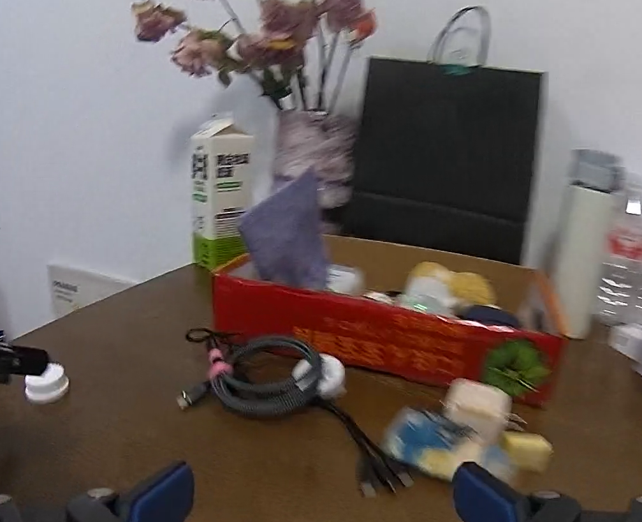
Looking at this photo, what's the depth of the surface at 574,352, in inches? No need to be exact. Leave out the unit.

19

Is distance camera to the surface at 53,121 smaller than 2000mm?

Yes

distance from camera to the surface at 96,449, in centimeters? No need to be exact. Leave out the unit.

29

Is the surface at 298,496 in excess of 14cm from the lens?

Yes

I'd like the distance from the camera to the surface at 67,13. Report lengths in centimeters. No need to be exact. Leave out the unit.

102

